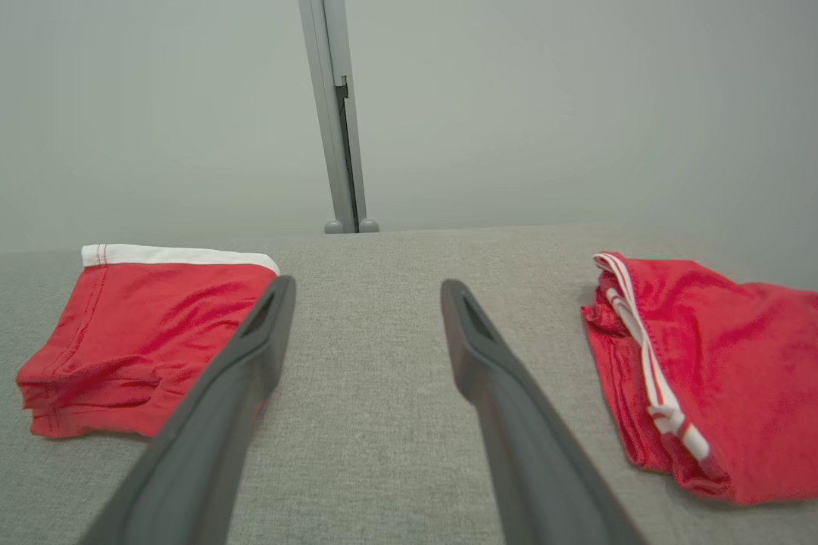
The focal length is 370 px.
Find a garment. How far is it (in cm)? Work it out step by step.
Pixel: (160, 303)
Edges: (48, 436), (189, 248)
Size in pixels = sqrt((189 - 48)**2 + (436 - 248)**2) = 235 px
True size ~ 15.9 cm
Distance from the camera = focal length * true size / size in pixels = 370 * 15.9 / 235 = 25.0 cm
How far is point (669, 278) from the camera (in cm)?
25.5
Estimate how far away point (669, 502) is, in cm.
17.1
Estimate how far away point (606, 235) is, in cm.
39.6
